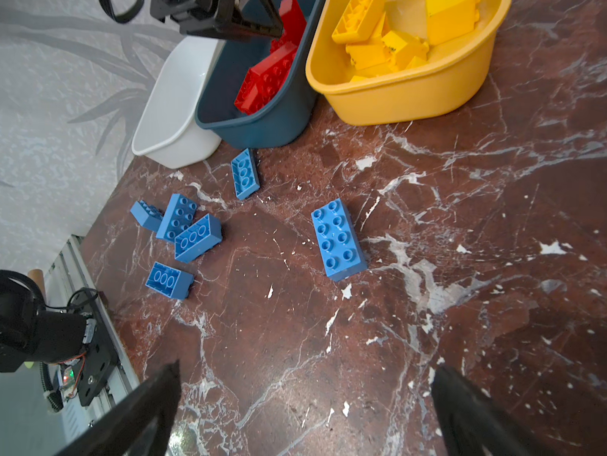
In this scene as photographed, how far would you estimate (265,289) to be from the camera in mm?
269

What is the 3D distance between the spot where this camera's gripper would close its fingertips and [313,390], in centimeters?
13.7

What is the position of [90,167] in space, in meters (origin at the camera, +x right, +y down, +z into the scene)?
(-0.494, -0.130, 0.593)

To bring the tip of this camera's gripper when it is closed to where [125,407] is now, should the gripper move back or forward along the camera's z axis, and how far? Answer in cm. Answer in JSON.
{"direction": "back", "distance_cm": 2.4}

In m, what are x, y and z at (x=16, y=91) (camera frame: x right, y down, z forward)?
(-0.540, -0.242, 0.481)

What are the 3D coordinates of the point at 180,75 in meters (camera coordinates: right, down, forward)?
(-0.245, -0.283, 0.512)

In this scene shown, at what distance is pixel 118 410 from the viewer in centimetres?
6.9

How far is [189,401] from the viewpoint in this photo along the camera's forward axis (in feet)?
0.87

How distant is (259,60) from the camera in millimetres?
427

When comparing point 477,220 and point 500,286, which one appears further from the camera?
point 477,220

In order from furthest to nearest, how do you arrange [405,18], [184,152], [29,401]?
[29,401] → [184,152] → [405,18]

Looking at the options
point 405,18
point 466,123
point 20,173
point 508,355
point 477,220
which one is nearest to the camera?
point 508,355

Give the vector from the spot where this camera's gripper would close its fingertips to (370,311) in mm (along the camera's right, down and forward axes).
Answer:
(56, 13, 116)

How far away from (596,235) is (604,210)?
0.02 m

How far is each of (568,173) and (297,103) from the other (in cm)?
24.0

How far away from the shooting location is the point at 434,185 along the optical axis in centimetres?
22.0

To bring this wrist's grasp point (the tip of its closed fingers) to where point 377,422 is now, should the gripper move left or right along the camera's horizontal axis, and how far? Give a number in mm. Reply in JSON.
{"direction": "right", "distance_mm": 54}

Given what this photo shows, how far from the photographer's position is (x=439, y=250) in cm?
20.0

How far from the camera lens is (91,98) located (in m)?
0.56

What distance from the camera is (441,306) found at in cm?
18.6

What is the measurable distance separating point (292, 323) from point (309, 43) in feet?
0.91

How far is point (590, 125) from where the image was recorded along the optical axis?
0.18 metres

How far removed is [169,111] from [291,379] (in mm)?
491

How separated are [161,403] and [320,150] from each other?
26.7cm

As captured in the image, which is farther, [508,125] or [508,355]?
[508,125]

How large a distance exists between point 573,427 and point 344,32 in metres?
0.34

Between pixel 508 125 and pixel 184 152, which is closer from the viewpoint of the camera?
pixel 508 125
